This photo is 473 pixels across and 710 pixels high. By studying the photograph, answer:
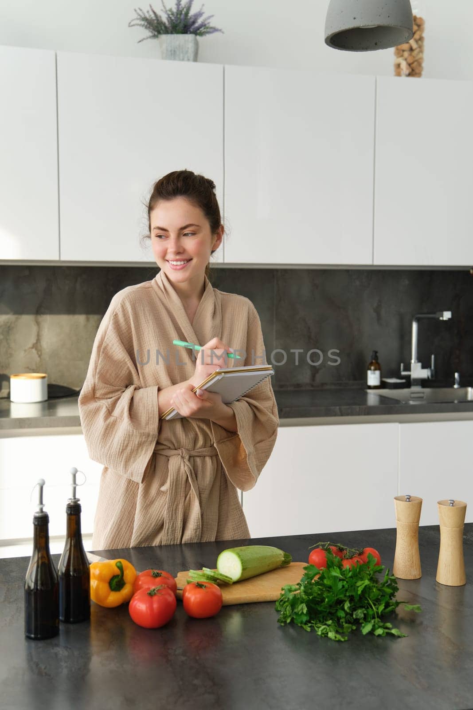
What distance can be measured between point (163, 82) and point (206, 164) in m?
0.37

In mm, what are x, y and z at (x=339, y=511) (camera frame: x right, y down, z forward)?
(434, 662, 2816)

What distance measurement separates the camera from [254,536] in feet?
9.09

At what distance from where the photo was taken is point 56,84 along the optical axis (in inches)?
106

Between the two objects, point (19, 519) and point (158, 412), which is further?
point (19, 519)

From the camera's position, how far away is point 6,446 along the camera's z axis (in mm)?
2543

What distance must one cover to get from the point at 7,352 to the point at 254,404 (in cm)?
179

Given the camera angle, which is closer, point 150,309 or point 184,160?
point 150,309

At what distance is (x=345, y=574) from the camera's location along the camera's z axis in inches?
44.5

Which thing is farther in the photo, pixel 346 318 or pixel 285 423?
pixel 346 318

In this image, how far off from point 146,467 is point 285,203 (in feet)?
5.54

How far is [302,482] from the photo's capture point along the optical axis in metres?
2.78

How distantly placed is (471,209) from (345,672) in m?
2.62

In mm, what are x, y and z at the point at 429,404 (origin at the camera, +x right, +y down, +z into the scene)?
(828, 212, 2863)

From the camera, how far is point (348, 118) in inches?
117

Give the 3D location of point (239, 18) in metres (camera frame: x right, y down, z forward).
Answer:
(0.02, -1.64, 3.25)

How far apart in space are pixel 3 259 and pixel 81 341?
603 millimetres

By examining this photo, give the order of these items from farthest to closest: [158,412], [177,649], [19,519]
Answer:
[19,519]
[158,412]
[177,649]

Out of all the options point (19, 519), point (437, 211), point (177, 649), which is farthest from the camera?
point (437, 211)

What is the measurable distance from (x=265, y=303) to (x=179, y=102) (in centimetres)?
106

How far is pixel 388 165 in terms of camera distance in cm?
304

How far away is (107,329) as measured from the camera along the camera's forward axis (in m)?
1.67

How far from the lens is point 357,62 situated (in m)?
3.38
